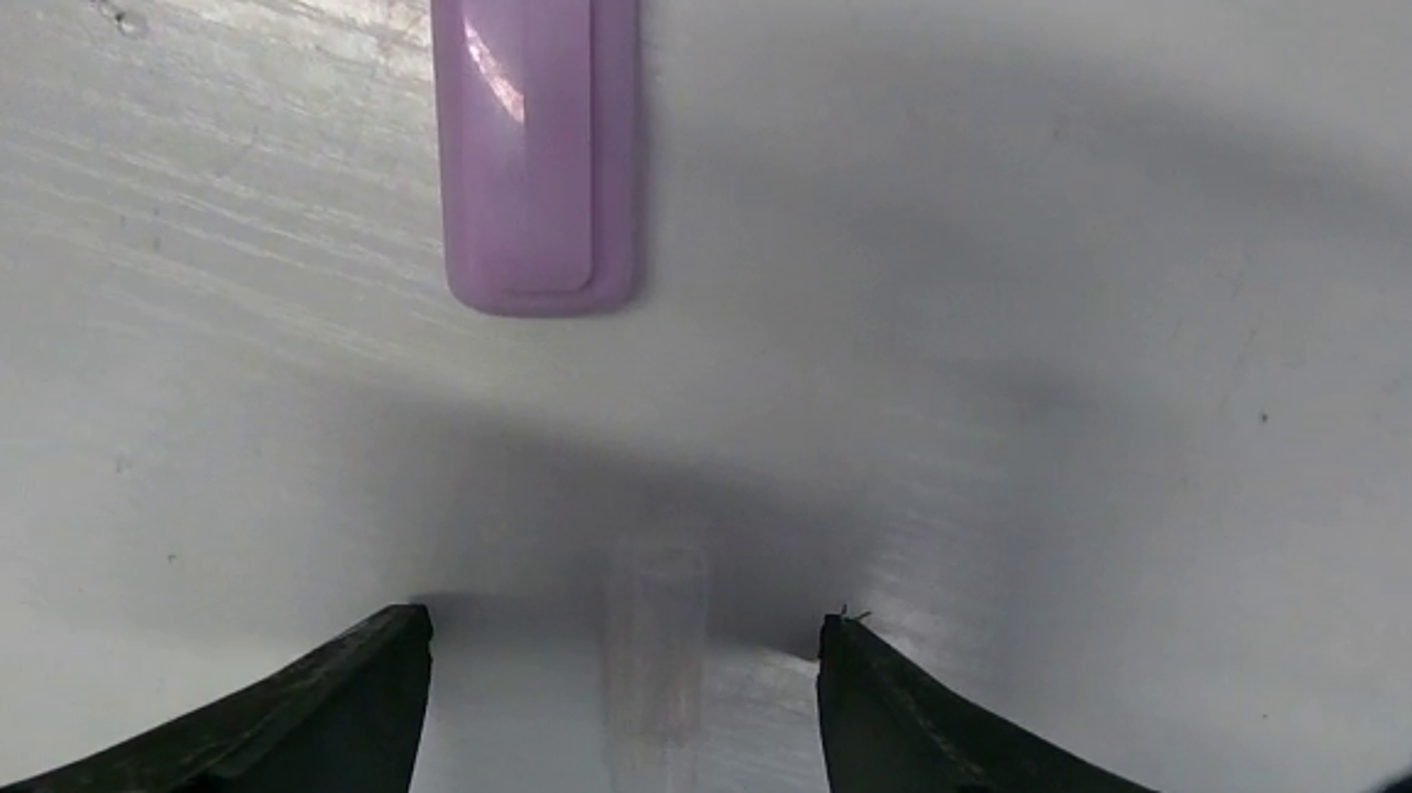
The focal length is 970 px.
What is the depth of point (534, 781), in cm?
16.2
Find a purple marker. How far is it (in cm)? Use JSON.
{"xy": [534, 3], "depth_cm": 10.6}
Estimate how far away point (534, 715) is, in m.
0.16
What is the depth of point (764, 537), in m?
0.15
